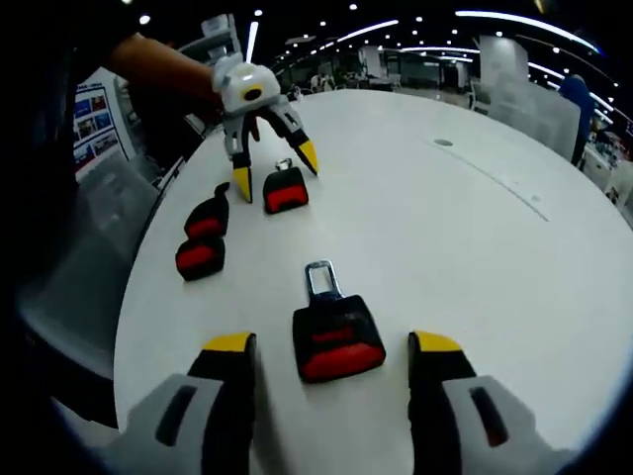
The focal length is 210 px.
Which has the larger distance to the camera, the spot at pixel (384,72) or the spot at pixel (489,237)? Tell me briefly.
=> The spot at pixel (384,72) lies farther out.
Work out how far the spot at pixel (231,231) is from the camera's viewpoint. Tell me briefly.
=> It's roughly 0.235 metres from the lens.
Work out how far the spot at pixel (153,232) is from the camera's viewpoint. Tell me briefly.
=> About 0.281 metres from the camera.
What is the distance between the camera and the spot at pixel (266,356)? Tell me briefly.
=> It's 0.127 metres away.
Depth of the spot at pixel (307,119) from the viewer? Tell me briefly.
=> 0.611 metres.
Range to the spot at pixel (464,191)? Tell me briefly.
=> It's 0.222 metres away.
